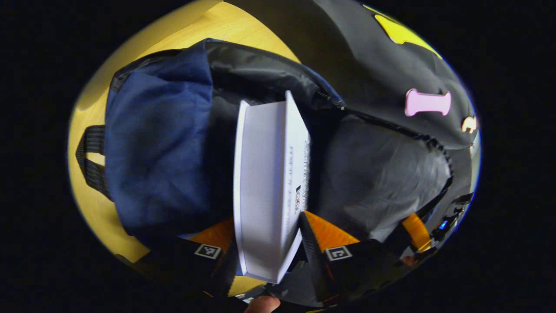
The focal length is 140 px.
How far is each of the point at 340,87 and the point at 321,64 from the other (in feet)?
0.406

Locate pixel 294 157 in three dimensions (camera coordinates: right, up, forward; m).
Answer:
(0.012, 0.001, 0.095)

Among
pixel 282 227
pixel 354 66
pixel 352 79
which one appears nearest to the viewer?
pixel 282 227

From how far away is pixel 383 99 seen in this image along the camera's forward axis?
0.359 metres

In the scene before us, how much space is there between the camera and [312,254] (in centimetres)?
7.0

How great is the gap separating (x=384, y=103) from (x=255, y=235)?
23.68 inches

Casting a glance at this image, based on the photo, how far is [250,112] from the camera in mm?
85

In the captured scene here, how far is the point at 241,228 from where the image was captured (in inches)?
3.13

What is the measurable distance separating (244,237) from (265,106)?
0.101m

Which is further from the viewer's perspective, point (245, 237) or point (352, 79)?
point (352, 79)

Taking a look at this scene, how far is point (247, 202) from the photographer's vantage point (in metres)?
0.080

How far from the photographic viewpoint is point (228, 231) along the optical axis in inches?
3.48

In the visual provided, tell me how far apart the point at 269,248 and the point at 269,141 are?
81mm

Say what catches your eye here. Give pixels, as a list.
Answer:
- yellow wooden bench (93, 204)
- schoolbag (160, 152)
- black strap (88, 164)

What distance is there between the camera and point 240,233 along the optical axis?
0.258 feet

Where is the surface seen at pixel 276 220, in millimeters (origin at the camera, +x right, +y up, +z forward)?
(-1, -42, 75)

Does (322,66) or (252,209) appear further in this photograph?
(322,66)

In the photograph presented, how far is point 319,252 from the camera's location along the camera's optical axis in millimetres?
62
